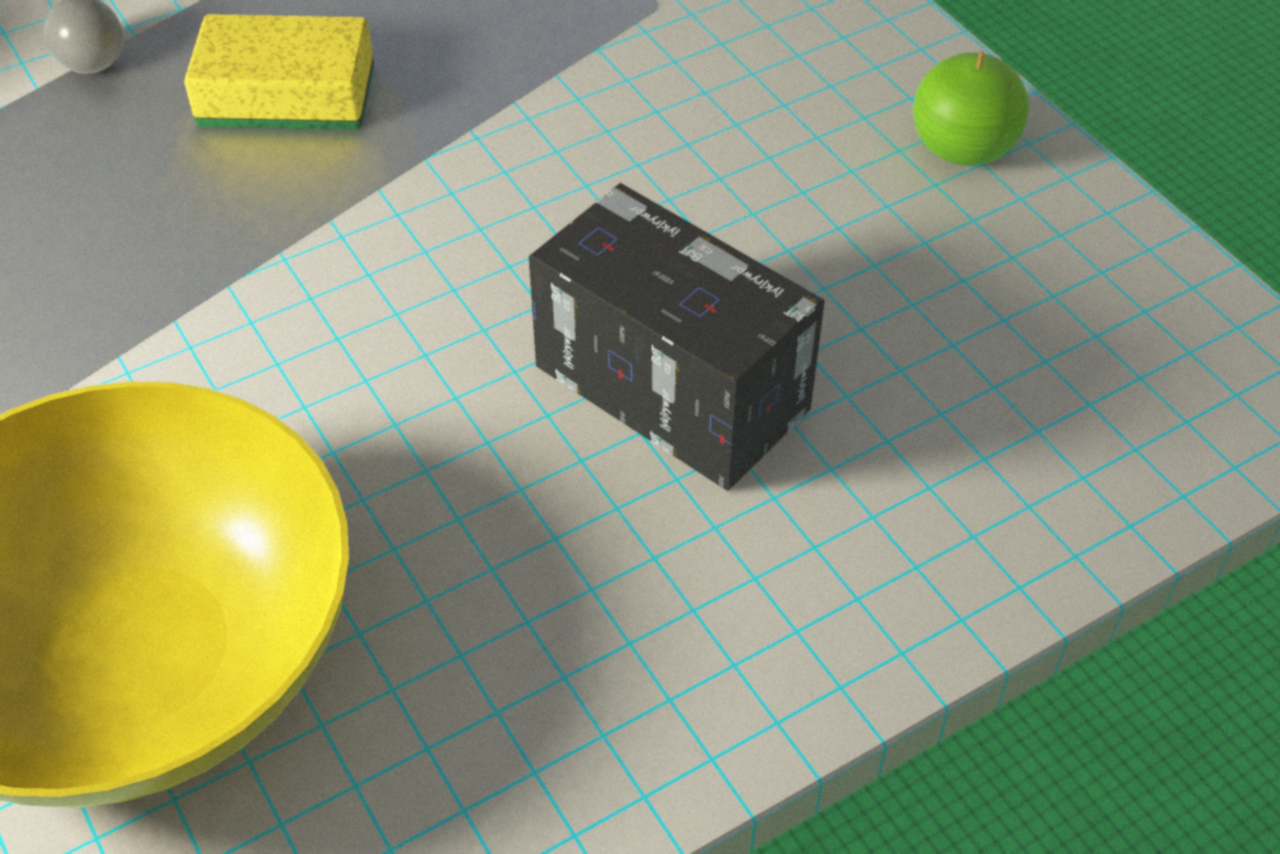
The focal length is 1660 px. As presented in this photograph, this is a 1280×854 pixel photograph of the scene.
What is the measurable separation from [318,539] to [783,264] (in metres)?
0.292

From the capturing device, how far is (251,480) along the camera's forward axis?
0.731m

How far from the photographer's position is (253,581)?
72.4 centimetres

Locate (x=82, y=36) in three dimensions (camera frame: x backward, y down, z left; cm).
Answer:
(-92.2, -21.6, 30.9)

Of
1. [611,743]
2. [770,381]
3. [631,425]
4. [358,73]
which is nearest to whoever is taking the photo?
[611,743]

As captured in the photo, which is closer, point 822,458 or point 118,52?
point 822,458

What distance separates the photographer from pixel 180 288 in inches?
33.29

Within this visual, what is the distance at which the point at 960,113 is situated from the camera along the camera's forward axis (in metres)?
0.867

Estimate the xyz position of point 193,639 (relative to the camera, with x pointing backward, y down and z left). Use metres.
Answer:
(-0.709, 0.091, 0.190)

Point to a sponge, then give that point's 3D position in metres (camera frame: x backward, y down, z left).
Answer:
(281, 72), at (-0.903, -0.192, 0.194)

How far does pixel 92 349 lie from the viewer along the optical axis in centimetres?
81.9

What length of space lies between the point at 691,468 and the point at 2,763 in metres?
0.320

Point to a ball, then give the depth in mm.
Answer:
(83,35), 922 mm

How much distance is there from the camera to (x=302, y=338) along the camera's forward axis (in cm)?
82.5

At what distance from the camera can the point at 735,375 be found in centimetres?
70.8

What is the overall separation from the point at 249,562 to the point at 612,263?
0.208 meters

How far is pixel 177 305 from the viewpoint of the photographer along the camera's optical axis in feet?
2.749

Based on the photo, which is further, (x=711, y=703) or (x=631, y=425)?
(x=631, y=425)

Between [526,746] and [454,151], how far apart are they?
369 mm
